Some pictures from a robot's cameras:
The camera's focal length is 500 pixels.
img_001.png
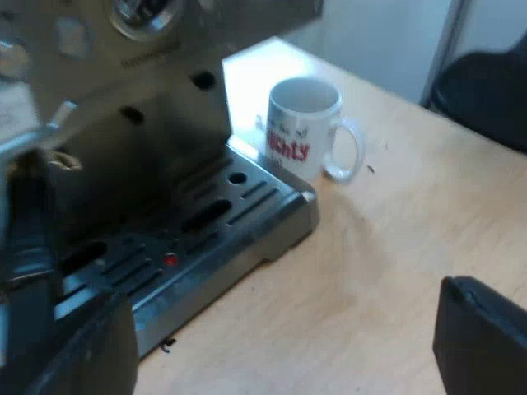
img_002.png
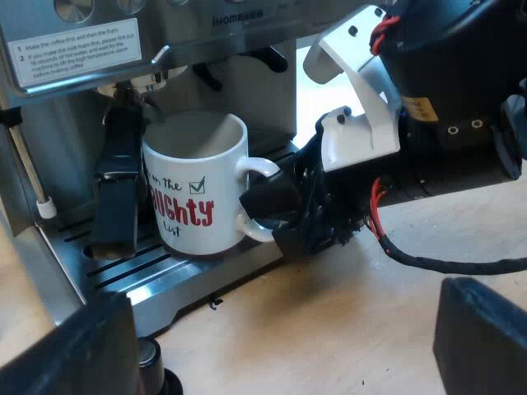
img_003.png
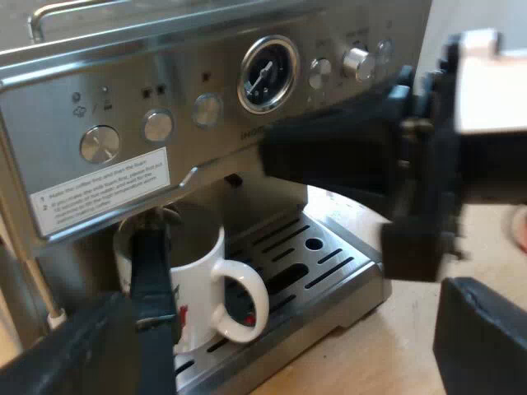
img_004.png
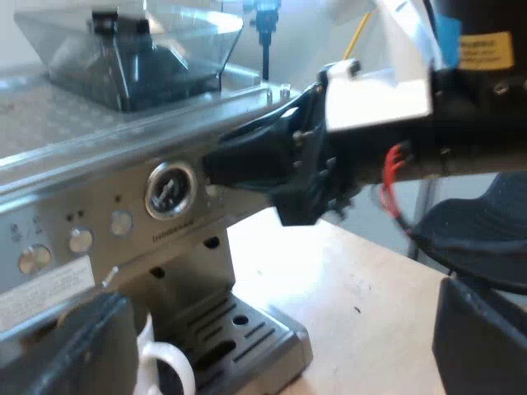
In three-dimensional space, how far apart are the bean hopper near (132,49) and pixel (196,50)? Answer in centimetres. 6.1 centimeters.
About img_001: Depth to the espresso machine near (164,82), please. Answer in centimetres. 28.9 centimeters.
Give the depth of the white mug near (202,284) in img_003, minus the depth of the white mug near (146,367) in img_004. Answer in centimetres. -7.5 centimeters.
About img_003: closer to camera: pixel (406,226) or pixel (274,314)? Pixel (406,226).
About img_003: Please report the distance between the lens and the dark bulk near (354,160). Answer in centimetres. 21.2 centimeters.
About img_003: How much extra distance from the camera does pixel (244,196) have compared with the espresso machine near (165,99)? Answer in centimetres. 24.0 centimeters.
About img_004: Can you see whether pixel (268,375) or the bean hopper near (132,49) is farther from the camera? Pixel (268,375).
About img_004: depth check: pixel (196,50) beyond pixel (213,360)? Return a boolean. False
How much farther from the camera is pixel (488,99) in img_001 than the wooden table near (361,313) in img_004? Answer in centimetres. 32.2 centimeters.
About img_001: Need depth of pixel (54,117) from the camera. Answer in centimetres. 24.8 centimeters.
